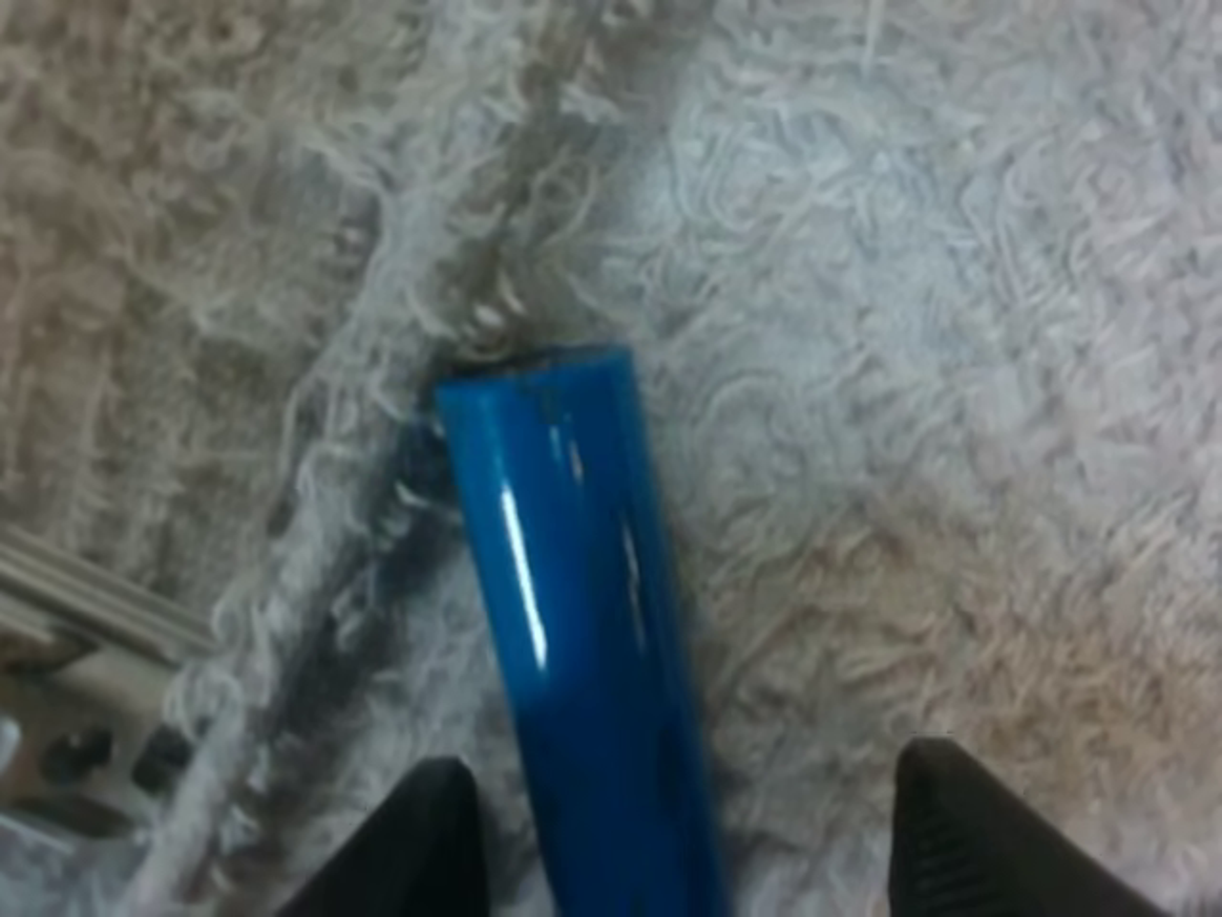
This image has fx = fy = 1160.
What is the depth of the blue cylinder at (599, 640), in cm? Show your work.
True size ≈ 1.7 cm
Edges: (498, 660), (676, 626)
Size in the image = √((676 - 498)² + (660 - 626)²) = 181 px
Depth = focal length × true size / size in the image = 1160 × 1.7 / 181 = 10.9 cm
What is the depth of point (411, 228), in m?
0.108
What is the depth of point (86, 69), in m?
0.103
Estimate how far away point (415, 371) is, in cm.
11.1
